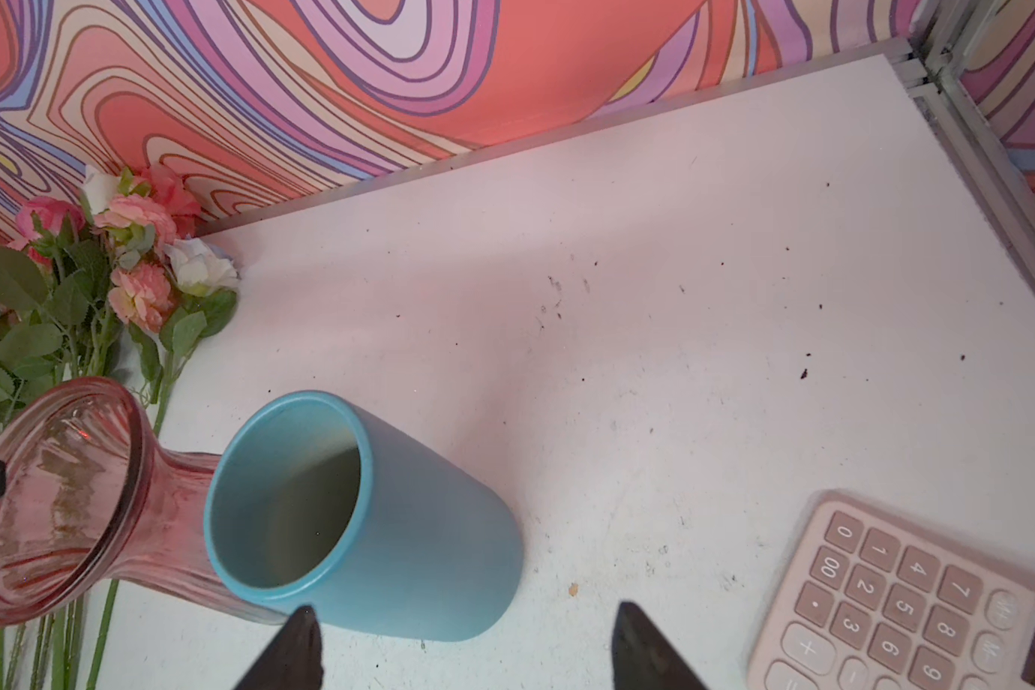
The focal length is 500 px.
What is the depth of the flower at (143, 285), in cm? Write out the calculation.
Actual size ≈ 6.1 cm
Edge pixels: (128, 322), (153, 264)
Size in the image = √((153 − 128)² + (322 − 264)²) = 63 px
Distance from the camera = focal length × actual size ÷ size in the image = 500 × 6.1 ÷ 63 = 48.4 cm
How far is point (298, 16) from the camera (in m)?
0.458
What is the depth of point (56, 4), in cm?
44.3
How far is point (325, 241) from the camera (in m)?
0.552
